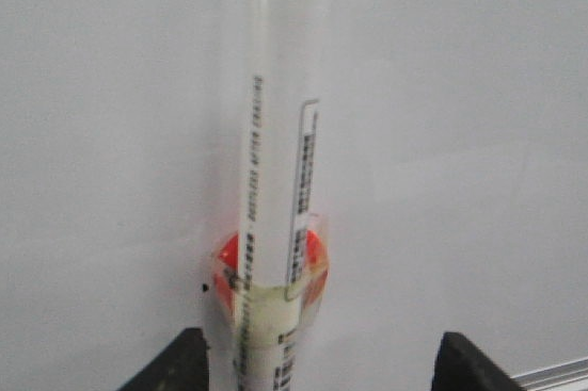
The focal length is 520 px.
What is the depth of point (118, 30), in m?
0.11
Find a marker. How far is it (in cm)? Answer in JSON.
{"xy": [287, 12], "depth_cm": 10.0}
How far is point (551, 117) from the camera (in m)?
0.15
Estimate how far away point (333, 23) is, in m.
0.12
